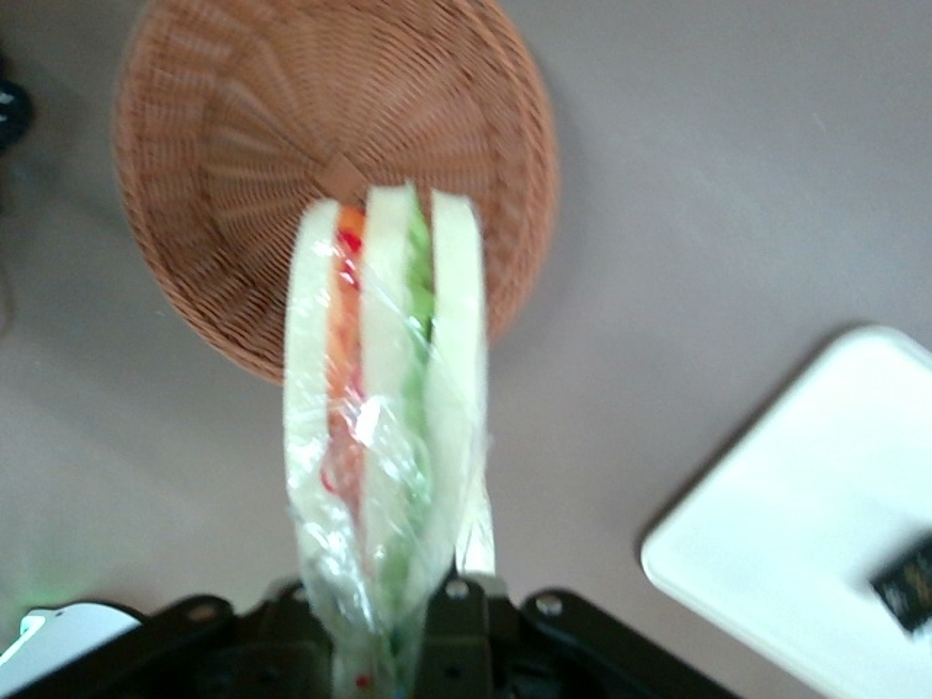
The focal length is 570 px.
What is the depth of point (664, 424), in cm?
43.8
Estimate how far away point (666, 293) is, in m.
0.406
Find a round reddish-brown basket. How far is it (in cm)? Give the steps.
Pixel: (259, 108)
Edges: (123, 190), (557, 190)
Size in pixels = 557 - 123 = 434 px
True size ≈ 28.8 cm
Distance = focal length * true size / size in pixels = 570 * 28.8 / 434 = 37.8 cm
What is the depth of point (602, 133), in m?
0.377
